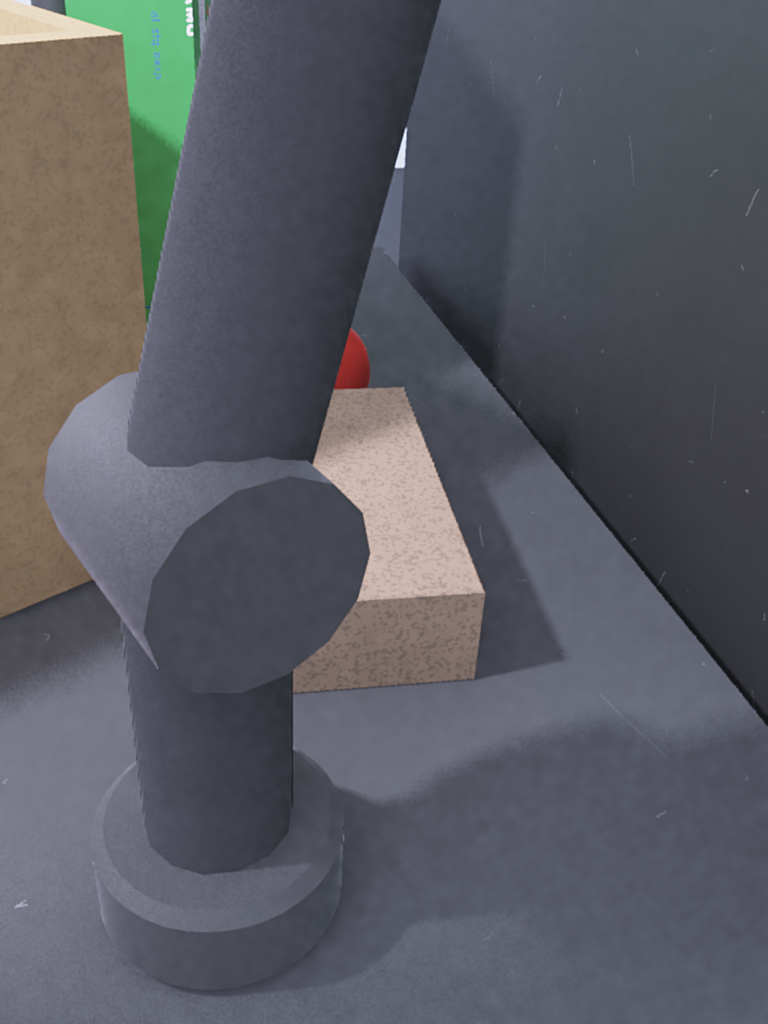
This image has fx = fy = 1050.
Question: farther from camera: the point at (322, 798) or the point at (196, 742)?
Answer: the point at (322, 798)

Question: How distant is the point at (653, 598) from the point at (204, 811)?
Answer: ~26.0 cm

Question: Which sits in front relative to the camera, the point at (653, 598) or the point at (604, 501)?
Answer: the point at (653, 598)

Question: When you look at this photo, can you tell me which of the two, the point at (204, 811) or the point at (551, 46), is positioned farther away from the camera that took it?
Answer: the point at (551, 46)

